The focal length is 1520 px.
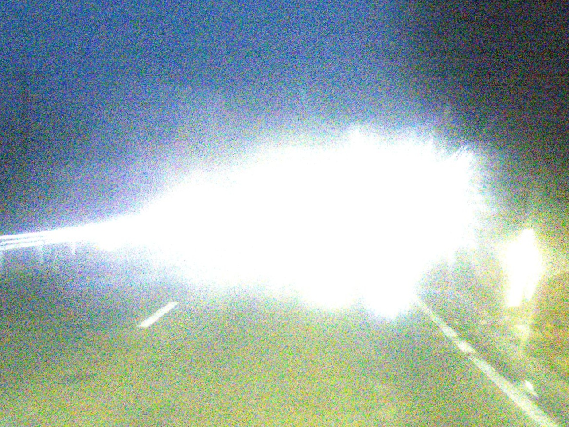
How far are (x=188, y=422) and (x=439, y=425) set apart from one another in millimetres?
1627

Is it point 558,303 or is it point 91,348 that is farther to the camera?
point 558,303

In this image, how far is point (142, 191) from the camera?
2465 inches

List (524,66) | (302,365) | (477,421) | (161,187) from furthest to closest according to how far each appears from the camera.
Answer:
(161,187), (524,66), (302,365), (477,421)

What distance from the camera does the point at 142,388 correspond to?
11.6 meters

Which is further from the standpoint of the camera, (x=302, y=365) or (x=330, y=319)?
(x=330, y=319)

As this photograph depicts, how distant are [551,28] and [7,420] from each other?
57.3 ft

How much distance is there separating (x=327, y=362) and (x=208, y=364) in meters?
1.09

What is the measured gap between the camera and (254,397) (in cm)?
1110

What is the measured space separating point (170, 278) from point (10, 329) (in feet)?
151

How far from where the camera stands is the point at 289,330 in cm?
1694

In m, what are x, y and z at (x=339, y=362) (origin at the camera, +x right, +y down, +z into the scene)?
(0.47, 1.29, 13.17)

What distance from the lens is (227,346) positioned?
48.4 feet

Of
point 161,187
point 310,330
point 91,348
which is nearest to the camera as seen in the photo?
point 91,348

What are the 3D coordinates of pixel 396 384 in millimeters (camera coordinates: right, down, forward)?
(882, 1334, 11895)

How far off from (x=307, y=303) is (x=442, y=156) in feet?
9.34

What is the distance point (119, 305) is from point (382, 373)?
819 centimetres

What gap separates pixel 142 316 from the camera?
18601 millimetres

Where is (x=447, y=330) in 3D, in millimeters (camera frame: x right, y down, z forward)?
(1800, 1275, 16698)

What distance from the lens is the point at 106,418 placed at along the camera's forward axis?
1018 centimetres

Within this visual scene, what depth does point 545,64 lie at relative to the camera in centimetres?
2628

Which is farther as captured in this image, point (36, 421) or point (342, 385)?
point (342, 385)

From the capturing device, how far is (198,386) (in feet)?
38.5
